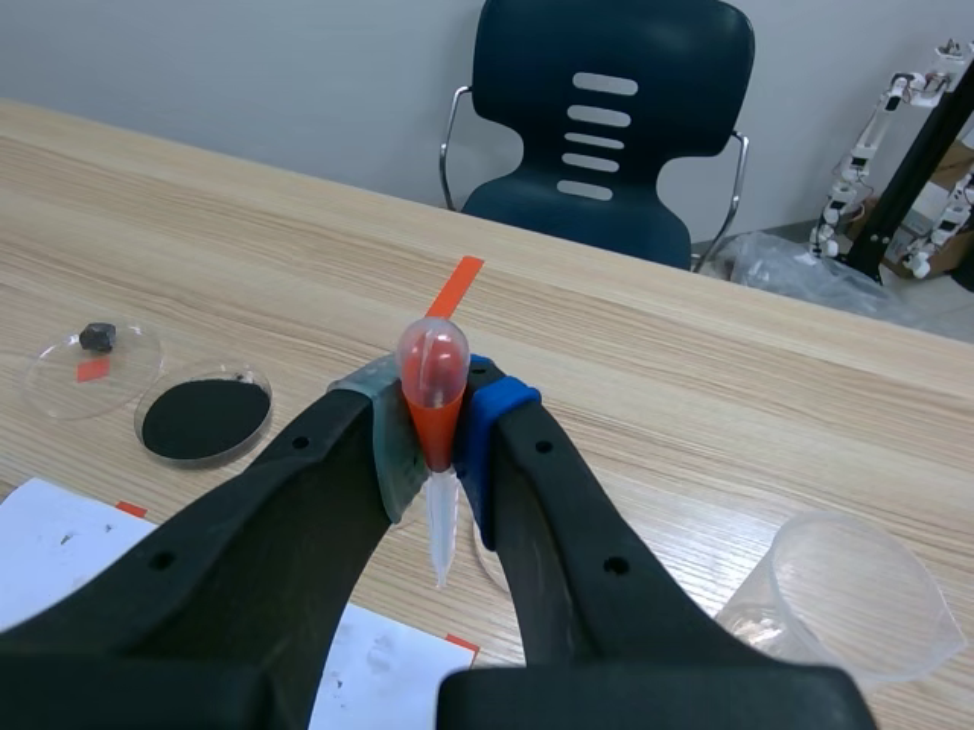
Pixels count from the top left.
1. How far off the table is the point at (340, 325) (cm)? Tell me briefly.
The point at (340, 325) is 0.0 centimeters above the table.
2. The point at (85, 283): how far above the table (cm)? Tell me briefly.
Measured up from the table, the point at (85, 283) is at 0.0 centimeters.
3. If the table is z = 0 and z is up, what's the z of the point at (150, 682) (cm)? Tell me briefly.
The point at (150, 682) is 29.2 centimeters above the table.
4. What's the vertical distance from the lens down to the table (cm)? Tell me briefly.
The camera is 34.2 centimeters above the table.
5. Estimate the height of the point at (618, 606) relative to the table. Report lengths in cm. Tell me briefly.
Relative to the table, the height of the point at (618, 606) is 28.2 centimeters.
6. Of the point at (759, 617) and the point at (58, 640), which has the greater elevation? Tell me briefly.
The one that's higher is the point at (58, 640).
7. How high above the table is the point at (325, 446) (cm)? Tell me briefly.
The point at (325, 446) is 26.9 centimeters above the table.
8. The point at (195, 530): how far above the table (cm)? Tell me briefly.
Measured up from the table, the point at (195, 530) is at 27.7 centimeters.
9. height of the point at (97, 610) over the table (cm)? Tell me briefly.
Relative to the table, the height of the point at (97, 610) is 28.2 centimeters.
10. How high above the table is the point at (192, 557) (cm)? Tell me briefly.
Measured up from the table, the point at (192, 557) is at 27.9 centimeters.
